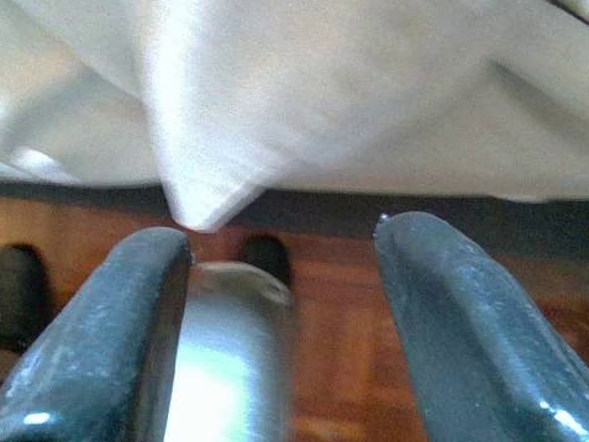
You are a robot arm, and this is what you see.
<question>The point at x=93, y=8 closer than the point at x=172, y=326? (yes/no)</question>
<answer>No</answer>
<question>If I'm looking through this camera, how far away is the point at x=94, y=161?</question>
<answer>0.212 m</answer>
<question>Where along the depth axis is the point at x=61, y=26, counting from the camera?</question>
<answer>0.144 m</answer>
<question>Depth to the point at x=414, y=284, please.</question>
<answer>0.083 m</answer>
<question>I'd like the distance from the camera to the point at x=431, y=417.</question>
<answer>0.079 m</answer>
